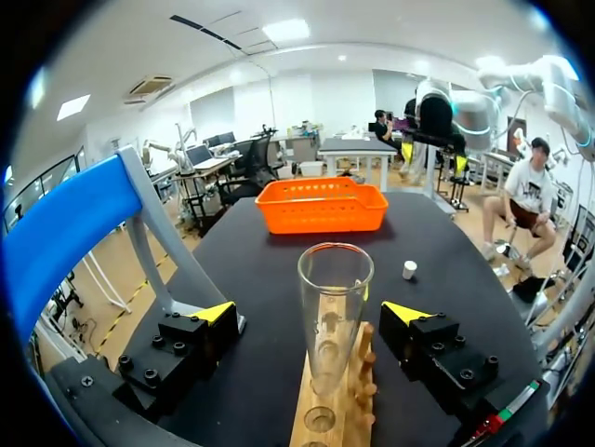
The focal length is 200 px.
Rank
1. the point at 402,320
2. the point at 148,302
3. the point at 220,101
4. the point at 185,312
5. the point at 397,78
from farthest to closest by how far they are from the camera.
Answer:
the point at 220,101, the point at 397,78, the point at 148,302, the point at 185,312, the point at 402,320

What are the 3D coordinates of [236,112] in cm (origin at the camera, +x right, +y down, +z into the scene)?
(-196.6, -336.9, 452.1)

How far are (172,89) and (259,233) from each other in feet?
15.42

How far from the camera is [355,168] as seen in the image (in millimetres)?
3634

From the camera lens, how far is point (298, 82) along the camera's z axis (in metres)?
3.94

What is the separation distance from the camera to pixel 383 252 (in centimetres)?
37.1

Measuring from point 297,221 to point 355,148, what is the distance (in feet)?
4.67

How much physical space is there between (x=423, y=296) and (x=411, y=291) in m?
0.02

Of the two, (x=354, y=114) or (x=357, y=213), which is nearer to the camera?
(x=357, y=213)

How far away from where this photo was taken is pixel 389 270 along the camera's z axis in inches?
12.90

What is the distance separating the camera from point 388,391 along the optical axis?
0.15 m

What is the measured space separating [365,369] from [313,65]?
5291mm

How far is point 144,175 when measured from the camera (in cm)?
14.5

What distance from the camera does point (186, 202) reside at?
8.122ft

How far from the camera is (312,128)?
361.4 centimetres

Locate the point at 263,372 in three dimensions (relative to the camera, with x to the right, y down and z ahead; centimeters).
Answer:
(-5.3, 17.1, 19.6)

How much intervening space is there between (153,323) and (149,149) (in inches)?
102.56

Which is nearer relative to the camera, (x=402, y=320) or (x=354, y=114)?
(x=402, y=320)

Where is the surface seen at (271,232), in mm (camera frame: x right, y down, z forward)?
(-88, -1, 476)

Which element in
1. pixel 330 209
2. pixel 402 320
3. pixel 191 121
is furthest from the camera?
pixel 191 121

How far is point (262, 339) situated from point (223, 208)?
8.070ft

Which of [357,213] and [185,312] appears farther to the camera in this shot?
[357,213]

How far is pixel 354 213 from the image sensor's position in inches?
16.17
